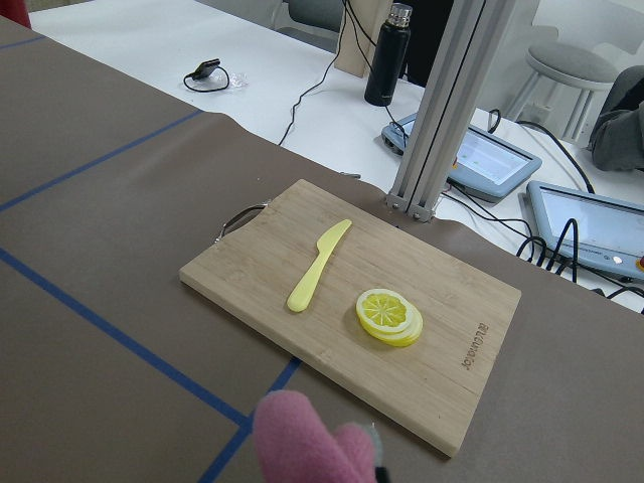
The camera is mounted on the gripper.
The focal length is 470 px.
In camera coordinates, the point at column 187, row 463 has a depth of 14.7 in.
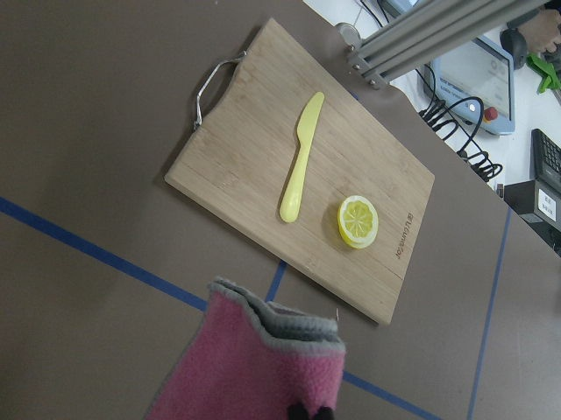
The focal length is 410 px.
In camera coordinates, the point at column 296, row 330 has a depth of 5.8 in.
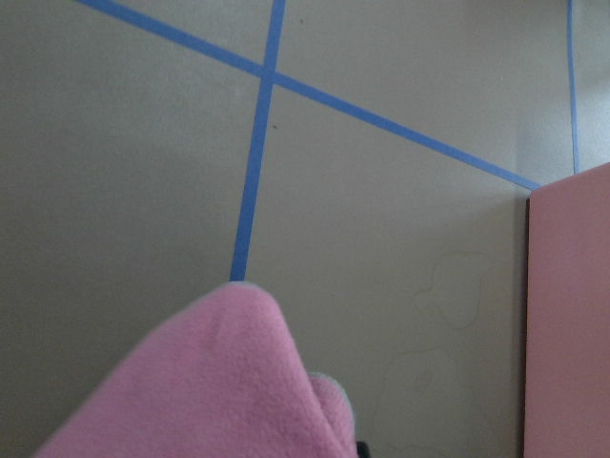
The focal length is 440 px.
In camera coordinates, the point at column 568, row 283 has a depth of 15.6 in.
